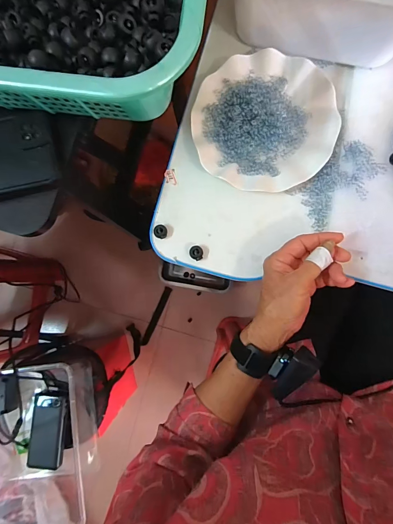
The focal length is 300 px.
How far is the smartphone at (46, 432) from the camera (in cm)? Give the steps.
Opposite edges: (52, 395), (43, 469)
Actual span across the line of sight ≈ 16.4 cm
Apparent span = sqrt((52 - 43)^2 + (469 - 395)^2) = 75 px
Depth = focal length * actual span / apparent span = 300 * 16.4 / 75 = 65.6 cm
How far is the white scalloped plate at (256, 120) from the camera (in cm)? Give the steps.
Opposite edges: (190, 120), (341, 120)
Actual span across the line of sight ≈ 19.8 cm
Apparent span = 341 - 190 = 151 px
Depth = focal length * actual span / apparent span = 300 * 19.8 / 151 = 39.3 cm
